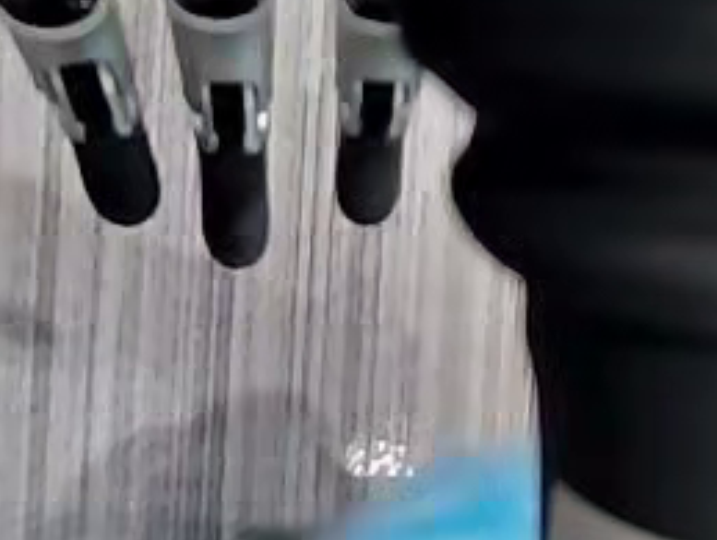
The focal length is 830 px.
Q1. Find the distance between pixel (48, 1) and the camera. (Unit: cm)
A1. 11.6 cm

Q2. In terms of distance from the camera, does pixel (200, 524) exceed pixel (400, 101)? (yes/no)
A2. yes

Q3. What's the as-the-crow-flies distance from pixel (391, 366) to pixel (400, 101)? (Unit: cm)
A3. 50.3 cm

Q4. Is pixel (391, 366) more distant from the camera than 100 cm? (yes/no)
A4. no

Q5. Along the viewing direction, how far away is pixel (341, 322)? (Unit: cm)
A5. 62.5 cm

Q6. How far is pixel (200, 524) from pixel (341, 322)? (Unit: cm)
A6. 18.1 cm

